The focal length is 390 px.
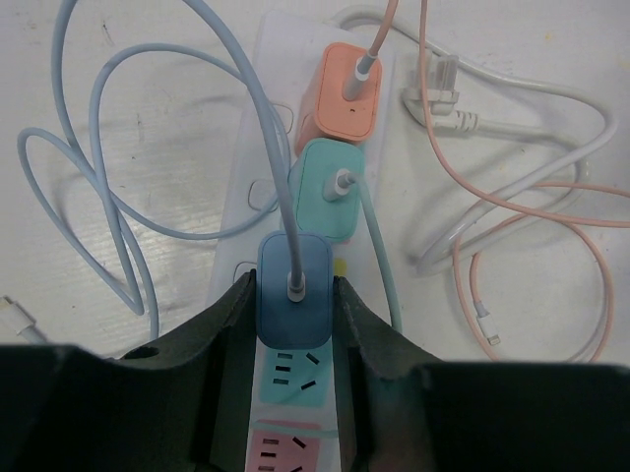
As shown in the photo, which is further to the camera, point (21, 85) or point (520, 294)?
point (520, 294)

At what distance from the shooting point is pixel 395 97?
0.817 feet

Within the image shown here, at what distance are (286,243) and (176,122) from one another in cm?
12.4

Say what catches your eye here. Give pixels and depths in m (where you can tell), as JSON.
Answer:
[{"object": "teal charger", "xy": [317, 214], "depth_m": 0.159}, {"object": "orange charger", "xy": [344, 92], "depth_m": 0.162}, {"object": "blue charger plug", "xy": [281, 261], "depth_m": 0.138}, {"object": "pink cable", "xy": [552, 212]}]

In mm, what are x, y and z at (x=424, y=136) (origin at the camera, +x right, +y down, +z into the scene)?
(73, -67, 252)

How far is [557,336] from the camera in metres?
0.263

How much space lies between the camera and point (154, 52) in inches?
8.57

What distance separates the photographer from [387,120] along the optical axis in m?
0.246

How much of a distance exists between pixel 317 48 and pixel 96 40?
124 mm

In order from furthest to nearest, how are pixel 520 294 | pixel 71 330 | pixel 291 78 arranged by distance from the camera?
1. pixel 520 294
2. pixel 291 78
3. pixel 71 330

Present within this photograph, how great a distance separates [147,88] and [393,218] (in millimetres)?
164

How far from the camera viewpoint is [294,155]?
22.0 centimetres

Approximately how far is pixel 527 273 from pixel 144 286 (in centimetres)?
24.4

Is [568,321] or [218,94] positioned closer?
[218,94]

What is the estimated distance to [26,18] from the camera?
20.4cm

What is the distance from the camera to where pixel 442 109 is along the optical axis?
0.237m

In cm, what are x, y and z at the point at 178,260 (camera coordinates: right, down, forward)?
(-7.5, 1.2, 21.3)

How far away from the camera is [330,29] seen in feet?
0.756
